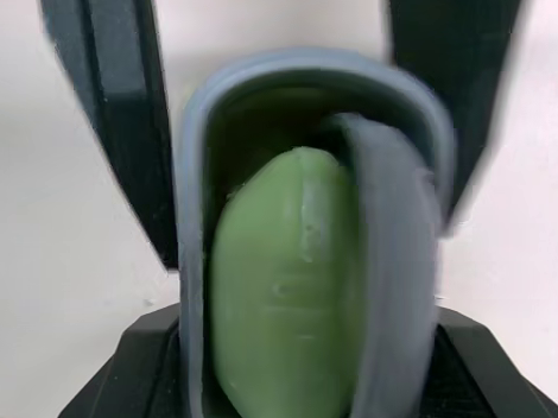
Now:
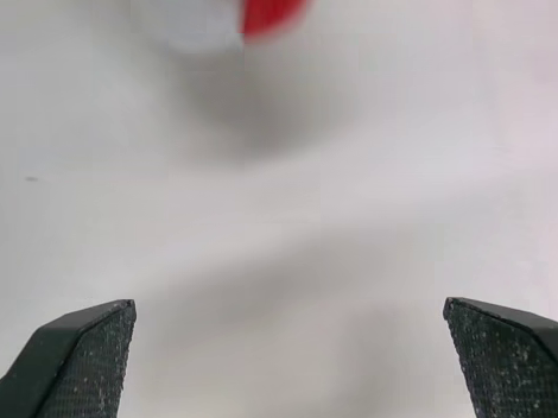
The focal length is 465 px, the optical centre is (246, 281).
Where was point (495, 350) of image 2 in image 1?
on the gripper
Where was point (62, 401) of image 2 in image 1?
on the gripper
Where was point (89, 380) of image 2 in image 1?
on the gripper
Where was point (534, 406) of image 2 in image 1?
on the gripper
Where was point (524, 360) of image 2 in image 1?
on the gripper
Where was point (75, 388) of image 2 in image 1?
on the gripper
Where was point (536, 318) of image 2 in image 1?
on the gripper
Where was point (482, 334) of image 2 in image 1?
on the gripper
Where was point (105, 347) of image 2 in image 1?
on the gripper
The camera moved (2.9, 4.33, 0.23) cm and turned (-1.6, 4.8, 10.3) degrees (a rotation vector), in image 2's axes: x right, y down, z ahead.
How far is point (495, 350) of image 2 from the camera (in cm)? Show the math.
In image 1: it moves with the camera, so can't triangulate
Depth ≈ 8.3 cm
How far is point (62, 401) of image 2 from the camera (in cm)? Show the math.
In image 1: it moves with the camera, so can't triangulate
Depth ≈ 6.5 cm
